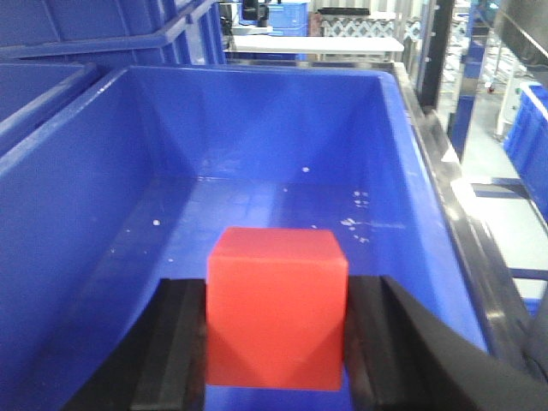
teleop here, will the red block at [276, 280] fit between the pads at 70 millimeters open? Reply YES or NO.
YES
